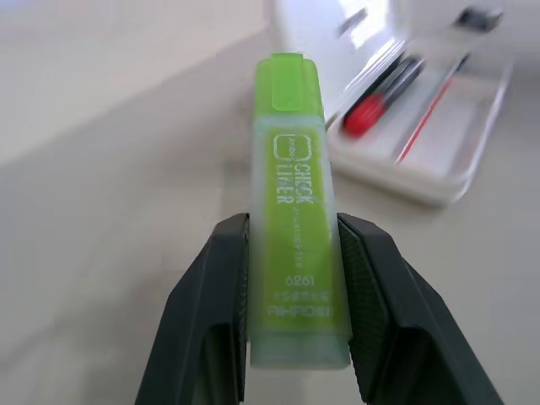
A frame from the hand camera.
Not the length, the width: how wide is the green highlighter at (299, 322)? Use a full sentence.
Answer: For the green highlighter at (299, 322), the width is 22 millimetres.
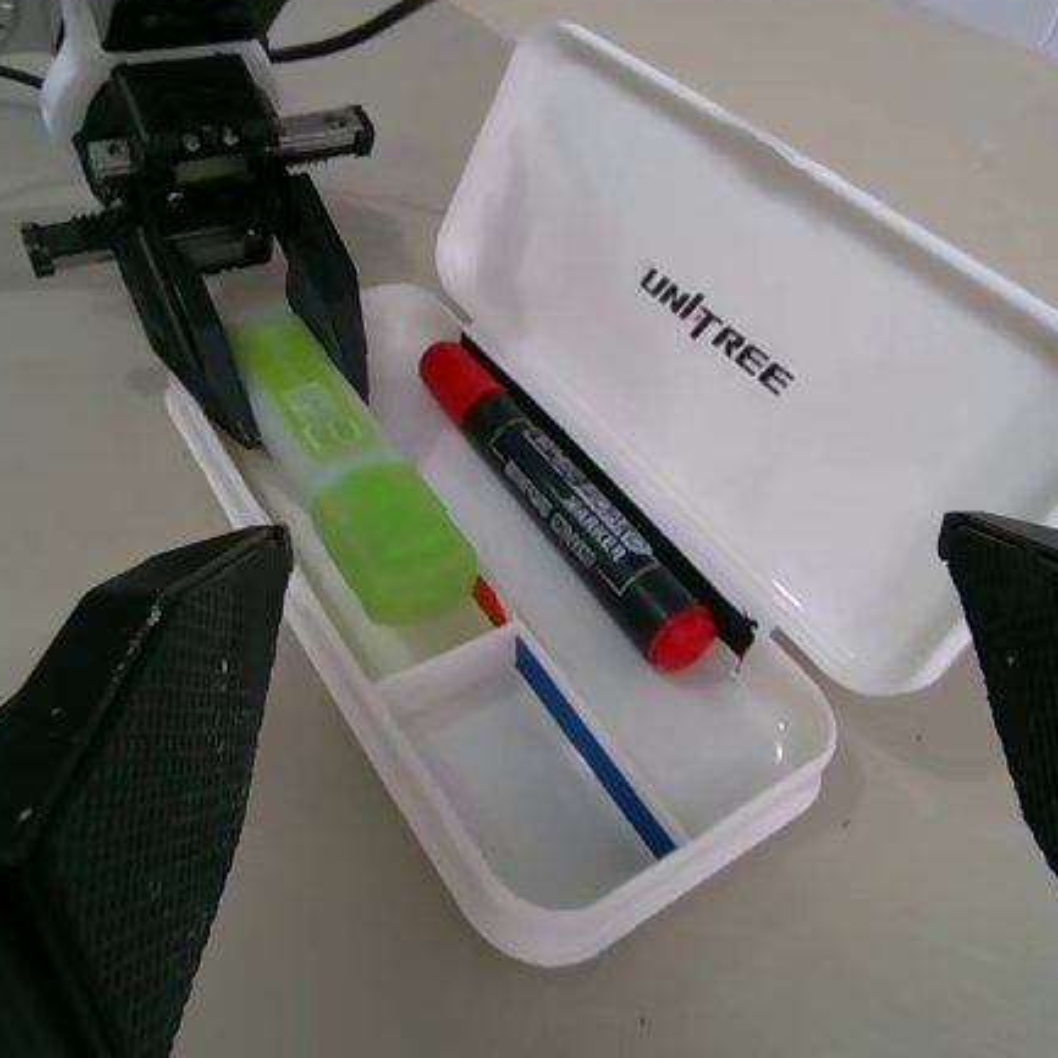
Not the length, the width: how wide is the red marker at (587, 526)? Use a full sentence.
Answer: For the red marker at (587, 526), the width is 16 millimetres.
